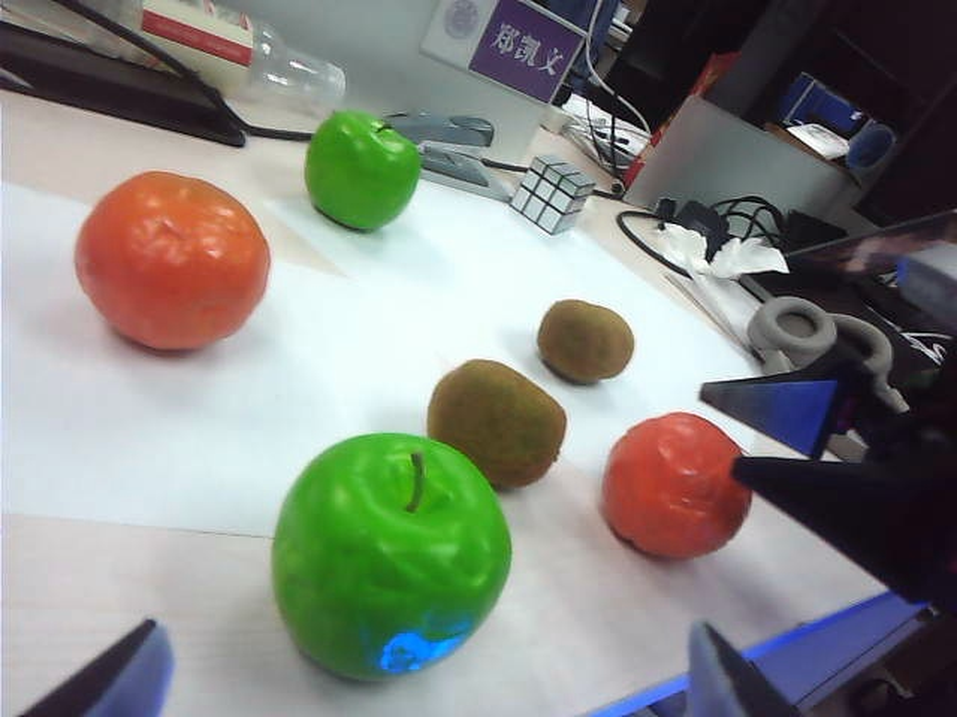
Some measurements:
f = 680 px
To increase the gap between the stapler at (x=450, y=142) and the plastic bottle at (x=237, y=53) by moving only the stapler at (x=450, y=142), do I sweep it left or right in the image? right
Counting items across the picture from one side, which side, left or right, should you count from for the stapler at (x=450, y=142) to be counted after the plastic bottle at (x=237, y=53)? left
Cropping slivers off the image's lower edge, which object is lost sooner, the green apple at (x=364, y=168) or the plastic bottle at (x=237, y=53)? the green apple
